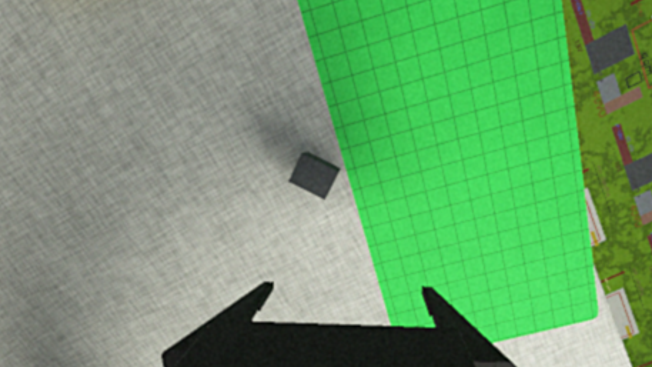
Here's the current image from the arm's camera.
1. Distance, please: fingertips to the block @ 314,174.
11.9 centimetres
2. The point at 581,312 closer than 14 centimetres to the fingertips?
No
